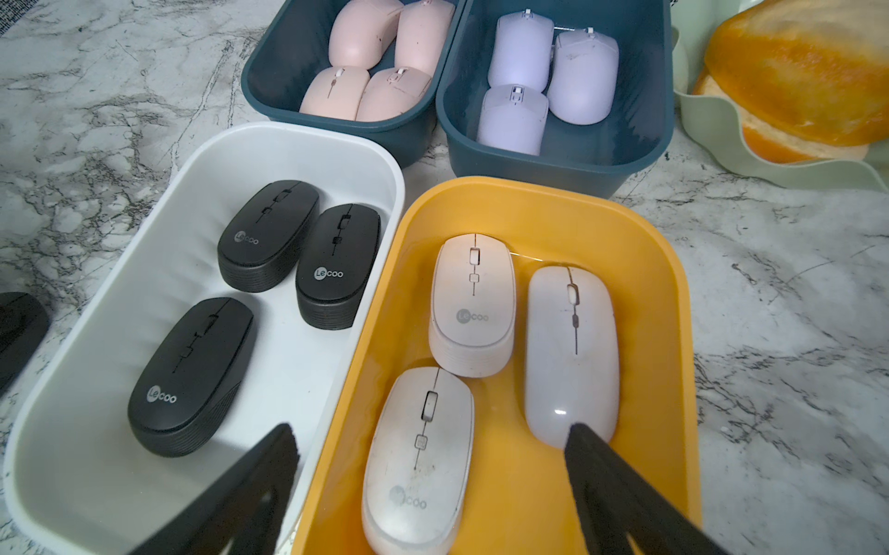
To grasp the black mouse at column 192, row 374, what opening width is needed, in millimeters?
58
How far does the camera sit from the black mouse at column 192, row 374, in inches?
7.9
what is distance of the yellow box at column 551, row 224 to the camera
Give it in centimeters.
21.4
